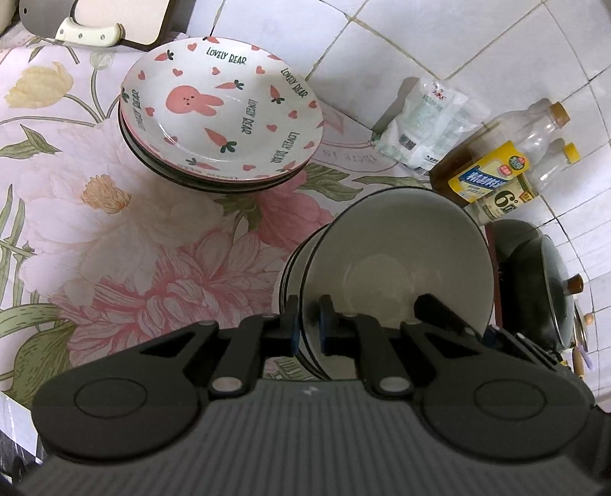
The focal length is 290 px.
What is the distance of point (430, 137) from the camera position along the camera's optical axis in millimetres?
353

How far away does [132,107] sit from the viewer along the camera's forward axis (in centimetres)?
19.0

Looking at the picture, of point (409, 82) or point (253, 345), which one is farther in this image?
point (409, 82)

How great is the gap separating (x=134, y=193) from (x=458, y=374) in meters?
0.251

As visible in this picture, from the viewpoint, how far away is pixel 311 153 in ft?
0.827

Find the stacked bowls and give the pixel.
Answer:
(295,267)

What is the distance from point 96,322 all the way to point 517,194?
572 millimetres

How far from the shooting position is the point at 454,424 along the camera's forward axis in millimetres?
44

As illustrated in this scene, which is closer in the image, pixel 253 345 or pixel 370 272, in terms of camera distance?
pixel 253 345

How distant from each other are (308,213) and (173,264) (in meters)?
0.143

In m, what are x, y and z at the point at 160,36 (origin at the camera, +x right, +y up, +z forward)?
(-0.181, 0.246, 0.251)

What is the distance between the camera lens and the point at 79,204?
0.181m

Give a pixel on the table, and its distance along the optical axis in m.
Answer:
(114, 237), 0.190 m

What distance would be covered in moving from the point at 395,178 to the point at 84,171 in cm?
37.7

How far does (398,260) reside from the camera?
0.629 ft

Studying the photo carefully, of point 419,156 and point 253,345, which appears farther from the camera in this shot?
point 419,156

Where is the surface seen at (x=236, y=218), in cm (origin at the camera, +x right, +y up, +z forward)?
(-6.4, 1.6, 24.9)

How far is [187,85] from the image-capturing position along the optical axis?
0.247 m

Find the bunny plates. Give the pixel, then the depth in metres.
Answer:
[221,110], 0.255 metres

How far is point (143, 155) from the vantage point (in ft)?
0.612
